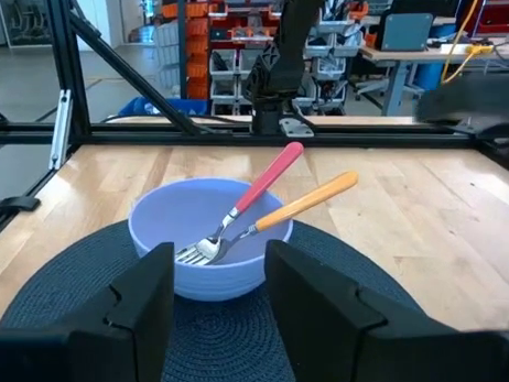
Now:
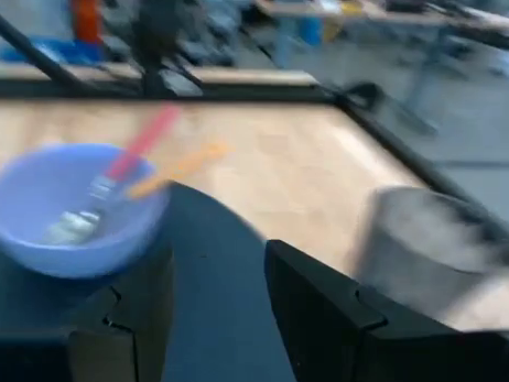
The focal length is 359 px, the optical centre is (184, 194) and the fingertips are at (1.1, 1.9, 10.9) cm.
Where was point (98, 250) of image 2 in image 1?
[220, 274]
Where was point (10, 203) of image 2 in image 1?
[148, 226]
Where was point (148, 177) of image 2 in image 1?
[273, 210]
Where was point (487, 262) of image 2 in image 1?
out of view
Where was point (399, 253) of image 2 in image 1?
out of view
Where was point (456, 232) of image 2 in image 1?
out of view
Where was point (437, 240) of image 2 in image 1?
out of view
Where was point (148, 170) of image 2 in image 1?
[272, 203]
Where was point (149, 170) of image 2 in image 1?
[273, 203]
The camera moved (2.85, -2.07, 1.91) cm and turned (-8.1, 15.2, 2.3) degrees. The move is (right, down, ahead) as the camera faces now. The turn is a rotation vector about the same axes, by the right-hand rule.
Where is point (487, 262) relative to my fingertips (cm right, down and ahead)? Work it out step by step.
In image 1: out of view, so can't triangulate
Depth ≈ 24.7 cm
Right of the camera ≈ 21.1 cm
Down from the camera ≈ 4.8 cm
From the fingertips = (right, down, depth) - fingertips = (21.1, 4.8, 24.7) - (1.1, 1.9, 10.9) = (20.0, 2.9, 13.8) cm
Between the fingers? no
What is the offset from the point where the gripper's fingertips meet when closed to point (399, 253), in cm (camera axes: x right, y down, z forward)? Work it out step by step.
In image 1: out of view, so can't triangulate
Depth ≈ 24.7 cm
Right of the camera ≈ 15.0 cm
Down from the camera ≈ 4.2 cm
From the fingertips = (right, down, depth) - fingertips = (15.0, 4.2, 24.7) - (1.1, 1.9, 10.9) = (13.9, 2.3, 13.8) cm
Between the fingers? no
